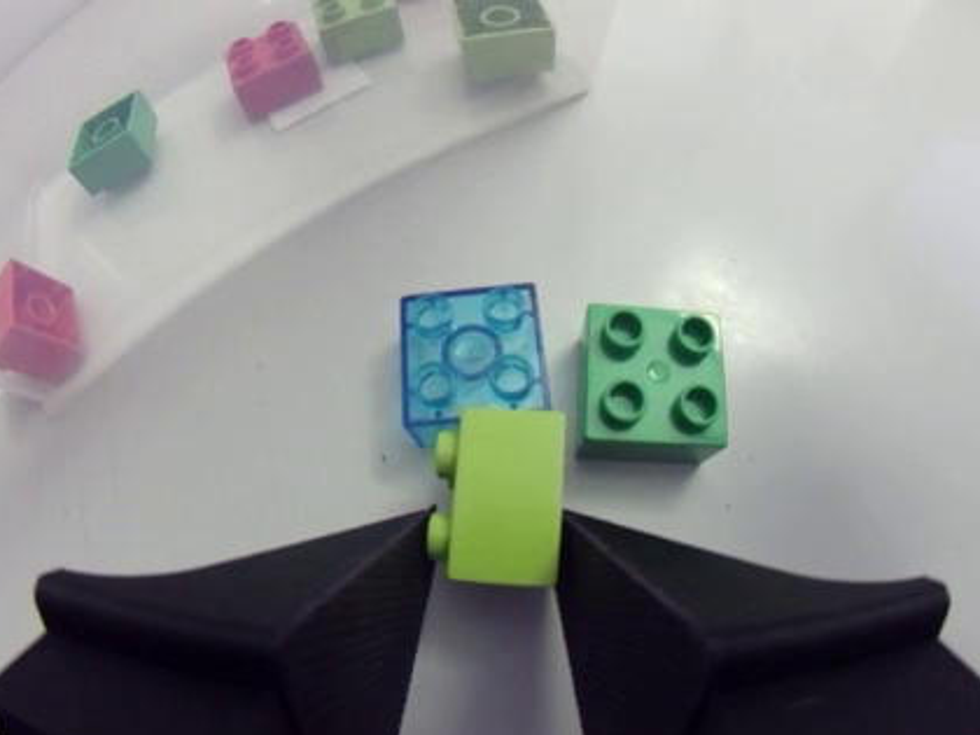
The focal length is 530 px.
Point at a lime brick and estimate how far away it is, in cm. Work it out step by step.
Pixel: (507, 495)
Edges: (488, 583), (499, 406)
Size in pixels = sqrt((499 - 488)^2 + (583 - 406)^2) = 177 px
Real size ≈ 3.4 cm
Depth = focal length * real size / size in pixels = 530 * 3.4 / 177 = 10.2 cm
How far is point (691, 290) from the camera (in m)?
0.137
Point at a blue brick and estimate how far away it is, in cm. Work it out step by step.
Pixel: (474, 362)
Edges: (401, 374), (542, 356)
Size in pixels = sqrt((542 - 401)^2 + (374 - 356)^2) = 142 px
Real size ≈ 3.1 cm
Depth = focal length * real size / size in pixels = 530 * 3.1 / 142 = 11.6 cm
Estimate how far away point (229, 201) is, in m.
0.129
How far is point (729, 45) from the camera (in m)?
0.176
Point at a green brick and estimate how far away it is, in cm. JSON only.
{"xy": [654, 383], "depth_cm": 10.9}
